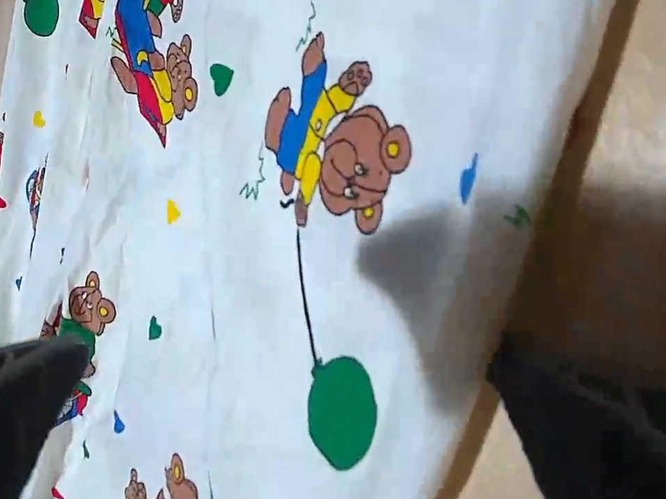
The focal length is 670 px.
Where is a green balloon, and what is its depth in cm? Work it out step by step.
Pixel: (339, 404)
Edges: (342, 356), (342, 470)
Span in pixels = 470 - 356 = 114 px
Real span ≈ 2.7 cm
Depth = focal length × real span / span in pixels = 670 × 2.7 / 114 = 15.9 cm
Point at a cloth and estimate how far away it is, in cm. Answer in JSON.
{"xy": [290, 127], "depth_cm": 17.5}
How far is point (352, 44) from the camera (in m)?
0.156
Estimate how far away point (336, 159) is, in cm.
15.9
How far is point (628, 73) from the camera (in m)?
0.103
